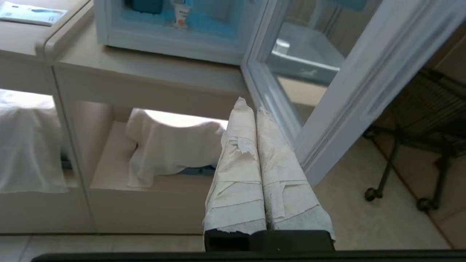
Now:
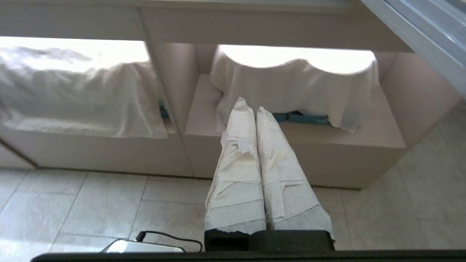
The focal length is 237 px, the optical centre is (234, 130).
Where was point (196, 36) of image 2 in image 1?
[114, 99]
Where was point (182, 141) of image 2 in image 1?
[85, 195]
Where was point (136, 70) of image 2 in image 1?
[36, 117]
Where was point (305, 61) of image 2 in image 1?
[218, 124]
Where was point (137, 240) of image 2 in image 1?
out of view
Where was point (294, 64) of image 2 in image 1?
[208, 126]
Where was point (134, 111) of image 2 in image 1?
[26, 161]
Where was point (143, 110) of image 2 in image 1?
[39, 161]
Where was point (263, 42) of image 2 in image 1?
[179, 111]
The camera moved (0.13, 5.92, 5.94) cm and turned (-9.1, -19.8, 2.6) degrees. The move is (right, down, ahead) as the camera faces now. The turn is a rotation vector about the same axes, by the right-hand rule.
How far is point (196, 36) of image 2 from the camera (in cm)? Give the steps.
In image 1: (114, 99)
Lens distortion: small
Without the rotation = (114, 99) rotated by (9.1, 19.8, -2.6) degrees = (201, 68)
Shift in y = 68 − 36 = 32 px
Pixels from centre = 68 − 130 = -62 px
Depth = (focal length × move down − pixels from centre × move ahead) / shift = (237 × 5.92 − (-62) × 5.94) / 32 = (1403.04 − (-368.28)) / 32 = 1771.32 / 32 = 55.4 cm
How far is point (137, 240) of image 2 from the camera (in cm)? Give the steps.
In image 1: out of view, so can't triangulate
Depth by eye ≈ 84.1 cm
